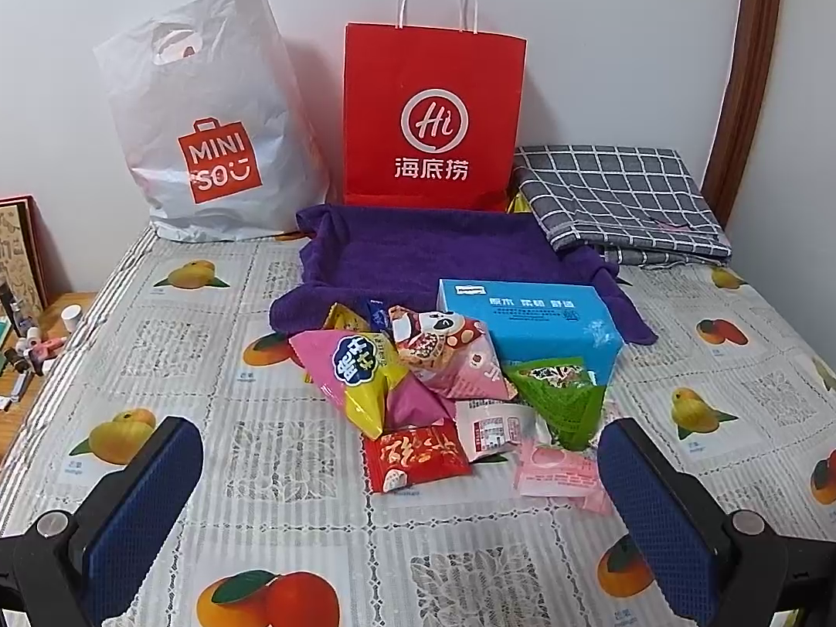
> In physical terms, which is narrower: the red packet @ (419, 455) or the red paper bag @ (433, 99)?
The red packet.
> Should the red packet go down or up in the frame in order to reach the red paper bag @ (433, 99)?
Up.
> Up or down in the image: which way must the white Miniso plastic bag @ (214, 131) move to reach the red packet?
Down.
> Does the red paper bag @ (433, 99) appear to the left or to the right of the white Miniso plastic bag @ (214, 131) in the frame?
Right.
